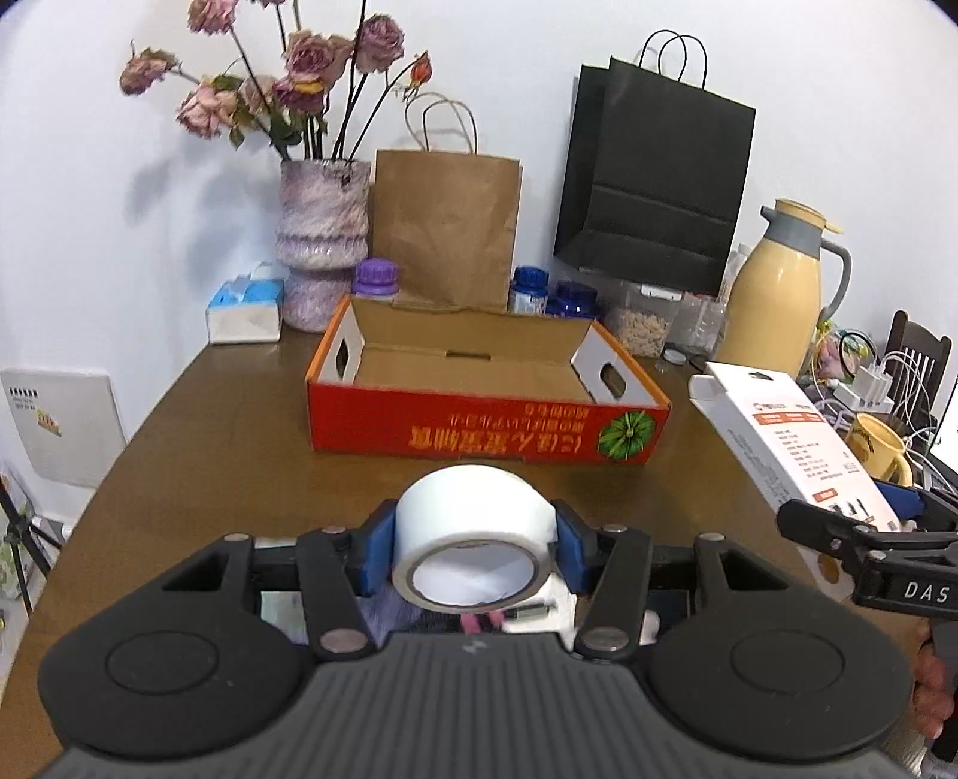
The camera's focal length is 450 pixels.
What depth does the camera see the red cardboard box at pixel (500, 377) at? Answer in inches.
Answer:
21.5in
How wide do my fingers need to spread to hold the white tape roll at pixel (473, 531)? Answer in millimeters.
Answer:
44mm
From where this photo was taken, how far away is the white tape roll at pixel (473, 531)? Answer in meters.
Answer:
0.113m
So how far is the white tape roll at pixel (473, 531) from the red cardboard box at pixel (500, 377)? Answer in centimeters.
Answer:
43.8cm
